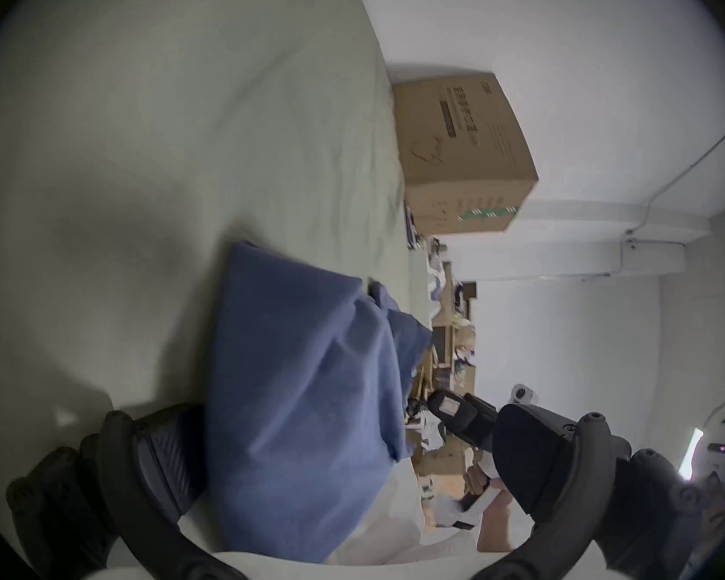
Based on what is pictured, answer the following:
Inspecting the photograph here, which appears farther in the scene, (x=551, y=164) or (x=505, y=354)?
(x=505, y=354)

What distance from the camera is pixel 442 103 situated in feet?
2.571

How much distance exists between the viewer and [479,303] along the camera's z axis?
2.958 metres

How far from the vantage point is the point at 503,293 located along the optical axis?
2890 millimetres

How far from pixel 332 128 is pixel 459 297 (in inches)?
108.61

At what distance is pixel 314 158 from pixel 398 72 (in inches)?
42.66

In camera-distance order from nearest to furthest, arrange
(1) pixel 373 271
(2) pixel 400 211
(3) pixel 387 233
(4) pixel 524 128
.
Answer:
(1) pixel 373 271
(3) pixel 387 233
(2) pixel 400 211
(4) pixel 524 128

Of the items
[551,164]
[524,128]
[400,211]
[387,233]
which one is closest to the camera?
[387,233]

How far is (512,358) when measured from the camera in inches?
108.46

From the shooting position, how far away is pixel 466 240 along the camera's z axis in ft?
8.979

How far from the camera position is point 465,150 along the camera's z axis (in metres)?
0.736

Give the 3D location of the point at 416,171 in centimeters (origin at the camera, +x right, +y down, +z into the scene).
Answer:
(18.8, -40.6, 77.8)

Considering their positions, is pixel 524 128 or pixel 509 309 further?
pixel 509 309

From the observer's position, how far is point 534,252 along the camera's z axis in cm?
273.3

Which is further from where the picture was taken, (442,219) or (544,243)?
(544,243)

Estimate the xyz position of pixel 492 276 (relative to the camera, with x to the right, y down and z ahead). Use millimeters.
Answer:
(1634, -172, 2854)

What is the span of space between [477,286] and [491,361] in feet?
3.224

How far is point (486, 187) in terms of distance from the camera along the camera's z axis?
0.744m

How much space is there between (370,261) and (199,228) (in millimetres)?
249

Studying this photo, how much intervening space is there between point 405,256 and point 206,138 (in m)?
0.672

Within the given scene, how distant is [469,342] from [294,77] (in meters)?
2.581

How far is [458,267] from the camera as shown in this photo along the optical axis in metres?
2.954

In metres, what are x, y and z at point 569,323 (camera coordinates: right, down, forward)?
(2.826, 0.460, 2.596)
